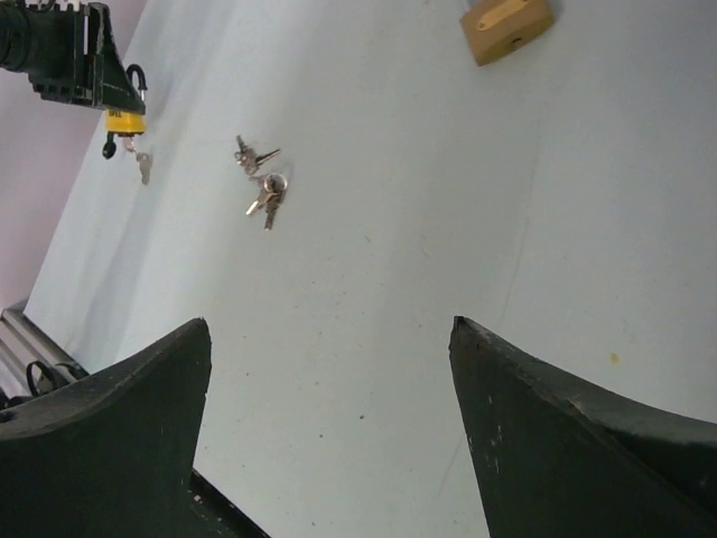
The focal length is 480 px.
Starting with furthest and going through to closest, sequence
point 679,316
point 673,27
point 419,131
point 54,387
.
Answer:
point 54,387 > point 419,131 > point 673,27 > point 679,316

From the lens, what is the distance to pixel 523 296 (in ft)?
1.012

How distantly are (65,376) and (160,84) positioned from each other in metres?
0.392

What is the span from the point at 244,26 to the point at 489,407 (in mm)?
564

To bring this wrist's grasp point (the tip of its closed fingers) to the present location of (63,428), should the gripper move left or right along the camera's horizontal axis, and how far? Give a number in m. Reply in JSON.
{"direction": "left", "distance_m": 0.033}

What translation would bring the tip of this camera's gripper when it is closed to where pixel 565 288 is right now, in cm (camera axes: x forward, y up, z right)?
(14.8, 0.6, 13.3)

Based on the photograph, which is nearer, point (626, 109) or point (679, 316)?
point (679, 316)

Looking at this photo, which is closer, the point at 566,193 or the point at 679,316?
the point at 679,316

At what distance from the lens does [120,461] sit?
8.2cm

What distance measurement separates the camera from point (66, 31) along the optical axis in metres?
0.448

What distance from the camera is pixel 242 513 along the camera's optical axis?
384 millimetres

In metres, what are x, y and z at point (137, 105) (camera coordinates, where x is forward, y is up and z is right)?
(0.542, 0.189, -0.257)

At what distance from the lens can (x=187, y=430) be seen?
0.120 meters

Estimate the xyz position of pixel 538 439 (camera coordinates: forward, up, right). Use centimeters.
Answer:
(8.7, -3.0, 3.2)

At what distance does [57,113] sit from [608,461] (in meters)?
0.860

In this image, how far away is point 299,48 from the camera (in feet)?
1.601

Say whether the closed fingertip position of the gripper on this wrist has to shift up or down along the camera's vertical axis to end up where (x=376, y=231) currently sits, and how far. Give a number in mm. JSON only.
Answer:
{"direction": "up", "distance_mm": 47}

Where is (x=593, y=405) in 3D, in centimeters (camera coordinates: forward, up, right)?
(8.3, -2.3, 3.9)

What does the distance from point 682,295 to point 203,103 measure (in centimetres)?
50.8

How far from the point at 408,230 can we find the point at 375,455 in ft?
0.537

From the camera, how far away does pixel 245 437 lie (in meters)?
0.402

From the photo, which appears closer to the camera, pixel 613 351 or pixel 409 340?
pixel 613 351

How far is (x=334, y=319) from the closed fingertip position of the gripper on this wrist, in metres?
0.234

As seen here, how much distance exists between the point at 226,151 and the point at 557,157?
13.31 inches

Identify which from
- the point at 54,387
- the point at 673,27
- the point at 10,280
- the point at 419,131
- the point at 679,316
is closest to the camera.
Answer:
the point at 679,316

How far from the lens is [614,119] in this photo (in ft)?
1.002

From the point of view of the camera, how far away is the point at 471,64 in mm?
373
